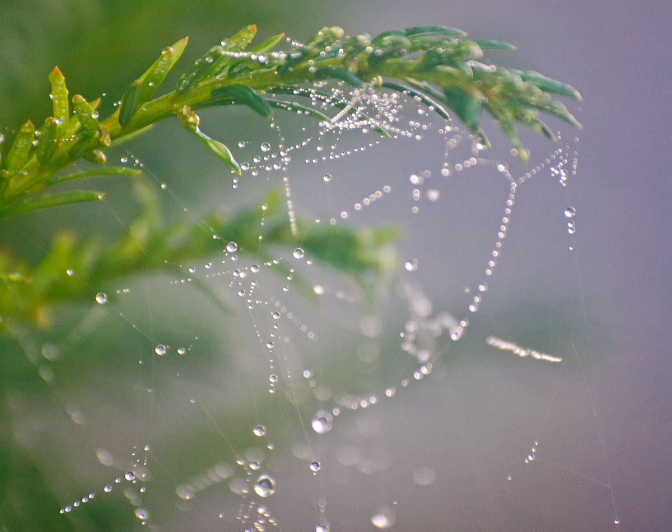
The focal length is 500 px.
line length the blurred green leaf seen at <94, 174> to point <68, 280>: 54mm
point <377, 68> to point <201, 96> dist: 36mm
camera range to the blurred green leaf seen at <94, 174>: 96mm
